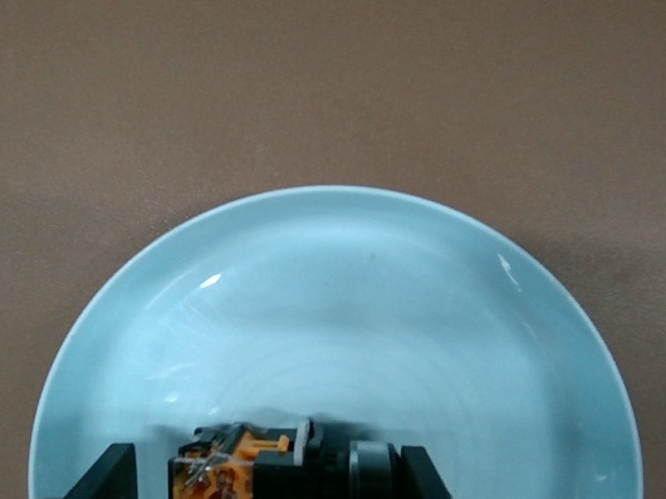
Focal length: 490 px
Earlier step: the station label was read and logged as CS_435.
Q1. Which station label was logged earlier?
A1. The station label logged earlier was CS_435.

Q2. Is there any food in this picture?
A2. No, there isn't any food in view.

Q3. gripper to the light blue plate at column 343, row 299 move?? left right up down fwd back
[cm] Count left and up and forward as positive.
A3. (-2.5, +6.0, -0.4)

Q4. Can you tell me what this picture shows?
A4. A shiny light blue plate rests on a plain brown surface, with a black and orange mechanical-looking object and dark gripper parts at the bottom edge.

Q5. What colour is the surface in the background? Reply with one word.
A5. Brown

